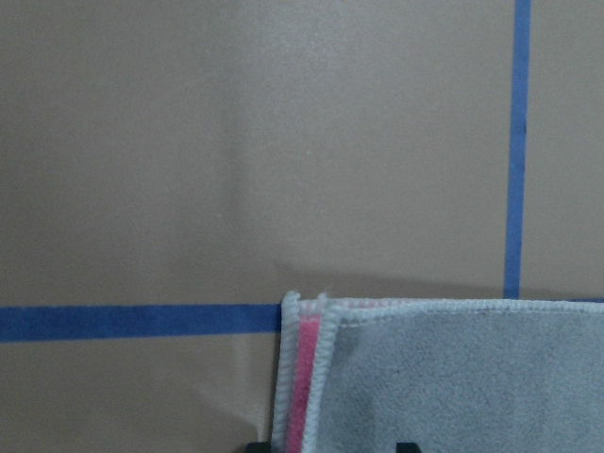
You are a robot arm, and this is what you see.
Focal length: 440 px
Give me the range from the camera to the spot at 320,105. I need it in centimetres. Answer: 16.1cm
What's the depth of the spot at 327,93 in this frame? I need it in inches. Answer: 6.4in
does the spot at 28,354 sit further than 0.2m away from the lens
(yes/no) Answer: no
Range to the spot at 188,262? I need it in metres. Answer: 0.144m
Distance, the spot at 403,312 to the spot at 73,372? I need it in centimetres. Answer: 11.2cm
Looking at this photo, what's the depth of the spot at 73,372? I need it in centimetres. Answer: 13.2cm
